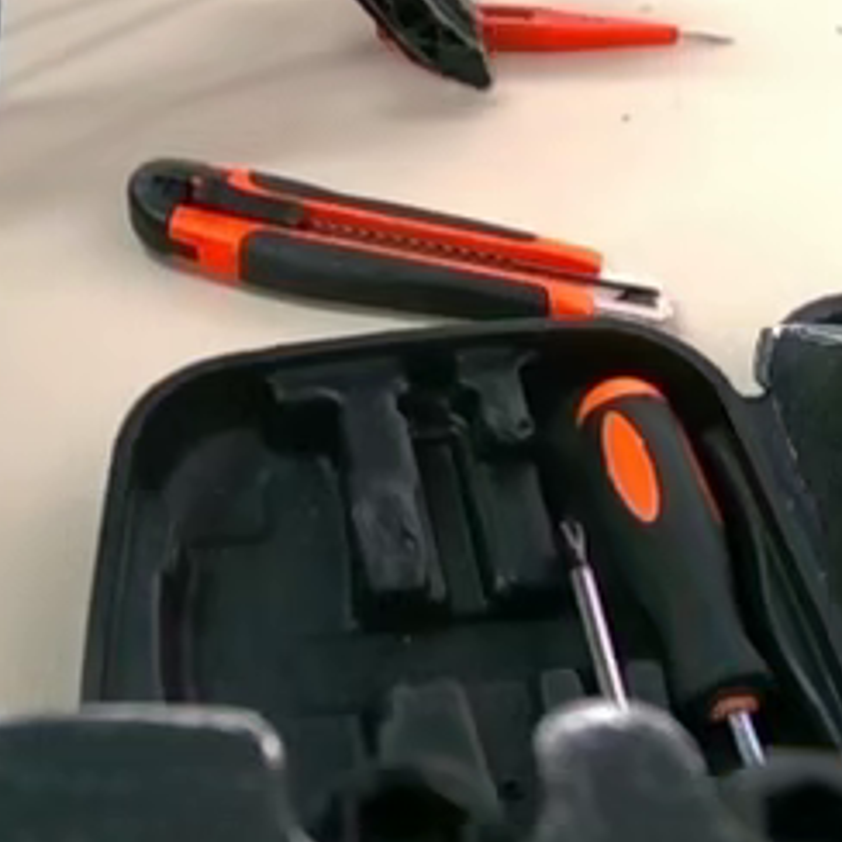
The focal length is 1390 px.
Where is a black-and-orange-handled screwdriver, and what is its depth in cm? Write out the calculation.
Location: (647, 508)
Edge pixels: (613, 592), (729, 557)
Apparent size = sqrt((729 - 613)**2 + (592 - 557)**2) = 121 px
True size ~ 2.4 cm
Depth = focal length * true size / apparent size = 1390 * 2.4 / 121 = 27.6 cm
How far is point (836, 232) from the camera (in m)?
0.389
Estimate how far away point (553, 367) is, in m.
0.324
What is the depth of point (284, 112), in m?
0.450
